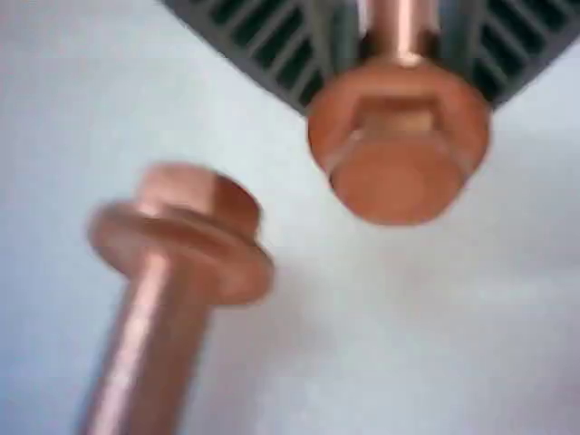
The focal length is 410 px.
Prompt: Estimate the distance between the camera and point [264, 199].
Response: 152 mm

Prompt: Estimate the distance between the camera and point [502, 155].
Response: 141 mm

Prompt: Estimate the distance between the camera and point [577, 135].
Response: 136 mm

Prompt: Between point [502, 155] and point [264, 199], how far is it?
Response: 85 mm

